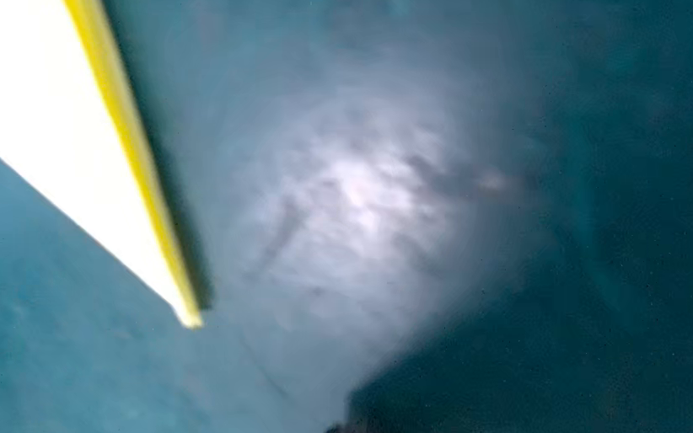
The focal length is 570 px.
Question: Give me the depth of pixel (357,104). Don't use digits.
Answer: Eighty millimetres.

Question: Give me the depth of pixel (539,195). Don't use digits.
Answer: Seventy-six millimetres.

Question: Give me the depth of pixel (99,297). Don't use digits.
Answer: One hundred twenty-two millimetres.

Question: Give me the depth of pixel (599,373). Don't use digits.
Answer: Eighty-three millimetres.

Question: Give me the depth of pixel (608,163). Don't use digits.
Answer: Seventy-one millimetres.

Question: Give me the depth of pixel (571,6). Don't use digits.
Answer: Sixty-five millimetres.

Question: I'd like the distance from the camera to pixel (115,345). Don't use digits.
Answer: One hundred twenty-six millimetres.

